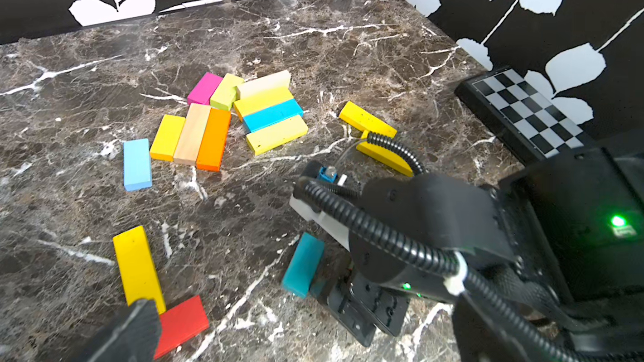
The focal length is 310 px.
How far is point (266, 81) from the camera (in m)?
0.476
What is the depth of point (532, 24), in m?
0.627
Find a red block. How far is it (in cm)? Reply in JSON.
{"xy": [183, 320], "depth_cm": 29.0}
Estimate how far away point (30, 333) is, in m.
0.278
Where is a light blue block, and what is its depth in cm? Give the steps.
Pixel: (135, 149)
Endpoints: (135, 140), (138, 189)
Size in pixels = √((138 − 135)² + (189 − 140)²) = 49 px
True size ≈ 6.3 cm
Distance from the camera = focal length × true size ÷ size in pixels = 310 × 6.3 ÷ 49 = 39.9 cm
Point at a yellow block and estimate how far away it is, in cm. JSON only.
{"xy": [141, 285], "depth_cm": 30.1}
